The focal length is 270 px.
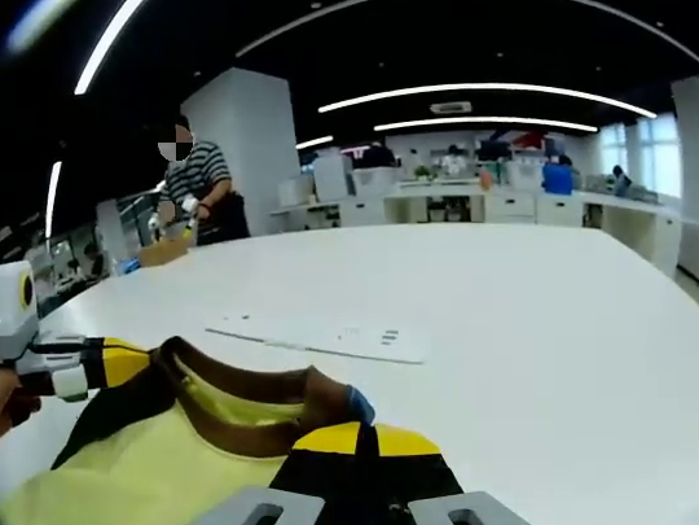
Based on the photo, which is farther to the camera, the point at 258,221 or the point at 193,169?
the point at 258,221

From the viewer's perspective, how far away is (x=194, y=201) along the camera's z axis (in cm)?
126.8

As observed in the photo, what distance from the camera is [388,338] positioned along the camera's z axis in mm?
249

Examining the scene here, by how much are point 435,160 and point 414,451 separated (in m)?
5.63

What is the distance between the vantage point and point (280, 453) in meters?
0.12

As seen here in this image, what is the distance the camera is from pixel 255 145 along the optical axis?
274.0cm

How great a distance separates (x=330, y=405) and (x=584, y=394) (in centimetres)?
17.7

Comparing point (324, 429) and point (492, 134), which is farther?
point (492, 134)

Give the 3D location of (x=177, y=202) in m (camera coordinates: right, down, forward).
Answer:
(-1.011, -0.382, 1.374)

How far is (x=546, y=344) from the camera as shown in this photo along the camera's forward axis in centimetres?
18.7

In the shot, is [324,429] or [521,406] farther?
[521,406]

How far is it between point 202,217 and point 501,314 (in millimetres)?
1445

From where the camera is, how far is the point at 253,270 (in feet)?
1.89

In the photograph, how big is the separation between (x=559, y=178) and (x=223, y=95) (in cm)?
333.6

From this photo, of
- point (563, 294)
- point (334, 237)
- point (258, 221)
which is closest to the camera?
point (563, 294)

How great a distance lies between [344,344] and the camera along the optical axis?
0.828 ft

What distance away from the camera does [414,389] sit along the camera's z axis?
17.9cm

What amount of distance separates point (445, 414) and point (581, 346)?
14.5 centimetres

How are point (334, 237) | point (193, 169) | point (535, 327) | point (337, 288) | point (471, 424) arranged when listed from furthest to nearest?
1. point (193, 169)
2. point (334, 237)
3. point (337, 288)
4. point (535, 327)
5. point (471, 424)

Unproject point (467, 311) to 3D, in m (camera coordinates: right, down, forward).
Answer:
(0.126, 0.050, 0.269)

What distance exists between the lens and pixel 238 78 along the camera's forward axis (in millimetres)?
2438

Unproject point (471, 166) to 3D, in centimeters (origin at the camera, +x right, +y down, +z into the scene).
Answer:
(231.5, -191.4, 471.6)

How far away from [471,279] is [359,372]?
21.7 centimetres
